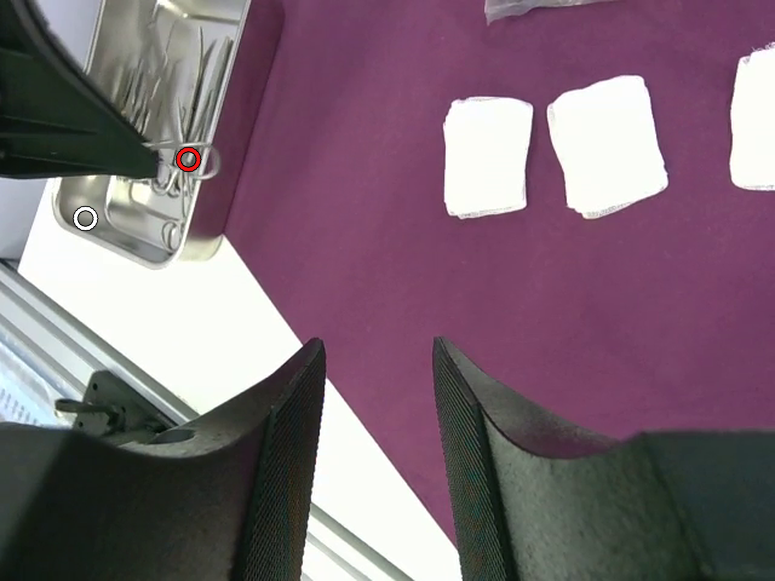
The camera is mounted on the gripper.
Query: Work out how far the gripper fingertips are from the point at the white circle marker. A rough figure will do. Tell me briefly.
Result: My estimate: 378 mm.
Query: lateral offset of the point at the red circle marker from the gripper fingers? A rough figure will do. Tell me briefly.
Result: Around 161 mm left.
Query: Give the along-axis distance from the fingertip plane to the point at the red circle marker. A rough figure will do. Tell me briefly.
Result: About 254 mm.
